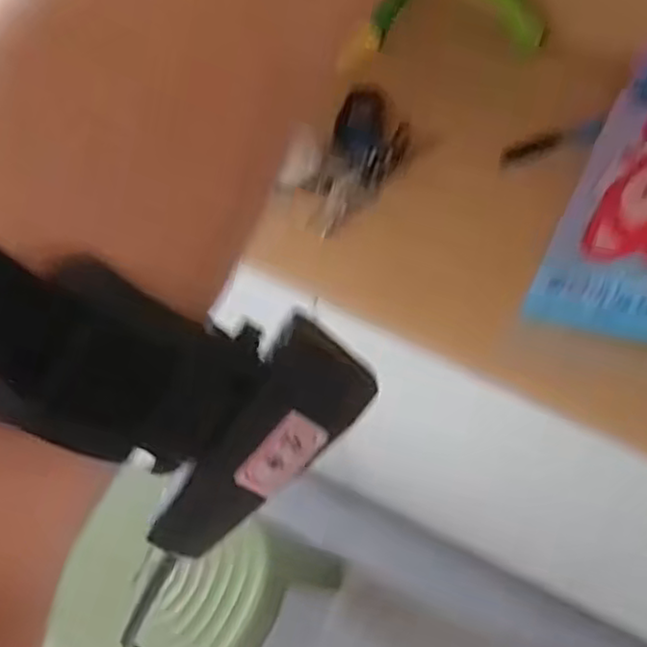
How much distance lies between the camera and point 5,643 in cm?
15.7

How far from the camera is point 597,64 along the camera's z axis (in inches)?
26.74

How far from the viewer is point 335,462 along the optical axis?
5.035ft

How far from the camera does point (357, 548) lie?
1.533 metres

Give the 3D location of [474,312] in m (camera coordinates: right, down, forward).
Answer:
(0.148, -0.007, 0.685)

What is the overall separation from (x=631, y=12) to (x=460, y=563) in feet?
3.806

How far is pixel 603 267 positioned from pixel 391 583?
115.3 centimetres

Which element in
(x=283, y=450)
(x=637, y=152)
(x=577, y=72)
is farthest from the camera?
(x=577, y=72)

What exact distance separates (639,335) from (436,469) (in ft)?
3.344

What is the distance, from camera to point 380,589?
1521 mm

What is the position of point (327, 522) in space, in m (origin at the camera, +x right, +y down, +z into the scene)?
(0.012, 0.448, 1.532)

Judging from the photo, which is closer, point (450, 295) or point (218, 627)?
point (450, 295)

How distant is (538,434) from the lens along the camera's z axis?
1438mm

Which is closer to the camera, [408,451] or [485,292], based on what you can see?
[485,292]

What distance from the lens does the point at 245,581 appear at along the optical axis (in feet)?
2.904

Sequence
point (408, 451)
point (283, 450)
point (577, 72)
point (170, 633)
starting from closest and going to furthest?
point (283, 450)
point (577, 72)
point (170, 633)
point (408, 451)

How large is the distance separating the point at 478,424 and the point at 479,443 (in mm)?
43

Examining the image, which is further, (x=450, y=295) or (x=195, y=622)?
(x=195, y=622)

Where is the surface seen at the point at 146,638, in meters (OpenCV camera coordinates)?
(-0.220, 0.396, 0.857)

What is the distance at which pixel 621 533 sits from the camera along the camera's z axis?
52.50 inches

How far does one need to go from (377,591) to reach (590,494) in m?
0.520

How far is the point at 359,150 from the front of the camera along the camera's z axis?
0.635m

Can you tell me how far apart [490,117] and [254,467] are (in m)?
0.569
